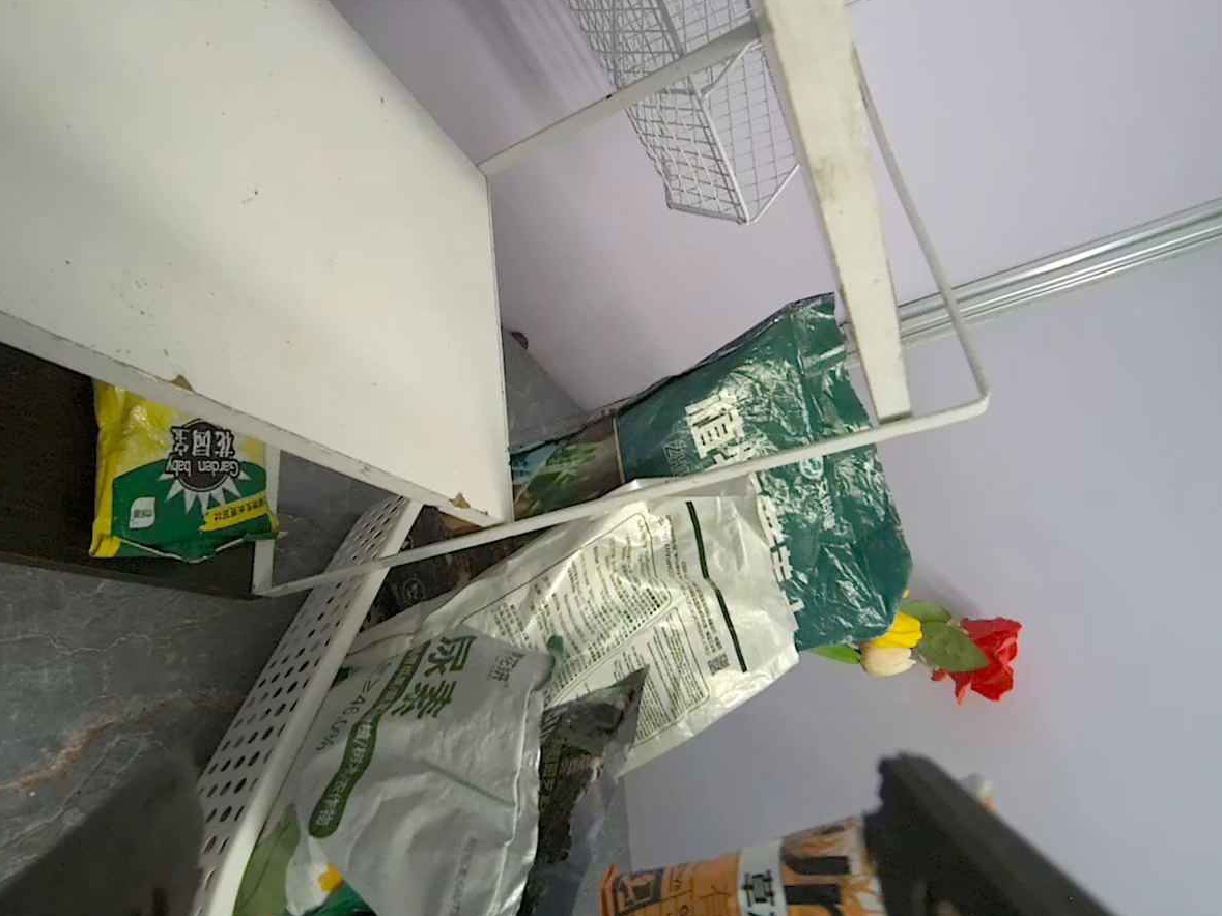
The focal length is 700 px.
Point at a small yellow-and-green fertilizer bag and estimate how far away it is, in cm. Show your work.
Location: (185, 504)
Edges: (98, 470), (266, 475)
Size in pixels = sqrt((266 - 98)^2 + (475 - 470)^2) = 168 px
Actual size ≈ 8.8 cm
Depth = focal length * actual size / size in pixels = 700 * 8.8 / 168 = 36.7 cm
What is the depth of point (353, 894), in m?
0.253
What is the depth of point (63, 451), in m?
0.320
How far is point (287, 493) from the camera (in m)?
0.441
